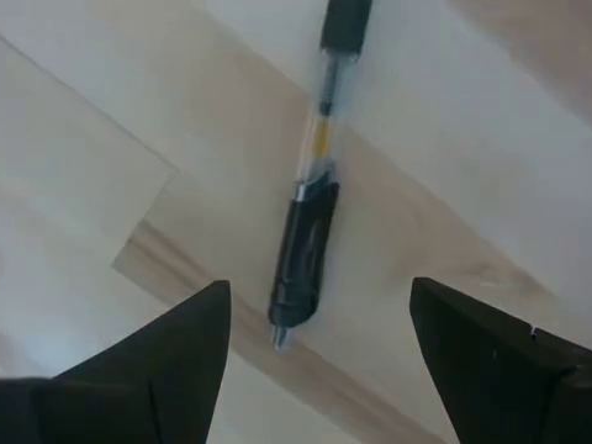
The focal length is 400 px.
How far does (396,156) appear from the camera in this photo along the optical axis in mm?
118

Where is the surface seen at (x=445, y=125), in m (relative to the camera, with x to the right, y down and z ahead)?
(0.042, -0.027, 0.115)

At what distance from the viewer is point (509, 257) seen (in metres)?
0.124

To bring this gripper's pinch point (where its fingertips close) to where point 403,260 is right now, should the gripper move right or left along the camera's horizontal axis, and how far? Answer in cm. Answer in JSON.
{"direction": "right", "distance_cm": 2.6}

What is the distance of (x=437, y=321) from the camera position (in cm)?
9.3

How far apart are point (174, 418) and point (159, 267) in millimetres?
71

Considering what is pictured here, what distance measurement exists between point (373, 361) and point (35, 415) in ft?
0.380

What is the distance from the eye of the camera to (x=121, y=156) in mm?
122

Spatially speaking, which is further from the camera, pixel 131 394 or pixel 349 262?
pixel 349 262

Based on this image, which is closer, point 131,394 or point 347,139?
point 131,394

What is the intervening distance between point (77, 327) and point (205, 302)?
0.261 ft

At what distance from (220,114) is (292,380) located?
92mm

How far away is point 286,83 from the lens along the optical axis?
11.4 centimetres

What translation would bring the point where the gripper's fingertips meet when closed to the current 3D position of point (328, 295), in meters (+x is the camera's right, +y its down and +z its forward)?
(0.003, 0.004, 0.021)

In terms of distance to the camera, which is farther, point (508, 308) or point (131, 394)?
point (508, 308)

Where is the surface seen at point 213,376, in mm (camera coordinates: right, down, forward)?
(-19, 35, 90)

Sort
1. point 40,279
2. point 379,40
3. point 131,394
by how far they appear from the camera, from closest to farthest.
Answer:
point 131,394
point 379,40
point 40,279

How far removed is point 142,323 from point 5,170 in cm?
6.6

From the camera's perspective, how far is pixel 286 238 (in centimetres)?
12.2

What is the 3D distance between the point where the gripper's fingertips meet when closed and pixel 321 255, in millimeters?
17

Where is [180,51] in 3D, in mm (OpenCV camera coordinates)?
(-33, -48, 113)

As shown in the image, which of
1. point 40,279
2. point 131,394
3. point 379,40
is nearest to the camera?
point 131,394

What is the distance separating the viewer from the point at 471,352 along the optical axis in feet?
0.263

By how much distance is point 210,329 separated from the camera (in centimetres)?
8.6

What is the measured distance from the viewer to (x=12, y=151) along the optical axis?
12.3 centimetres

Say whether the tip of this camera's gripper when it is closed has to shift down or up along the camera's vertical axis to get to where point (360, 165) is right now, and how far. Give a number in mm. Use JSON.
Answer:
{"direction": "up", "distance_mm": 36}
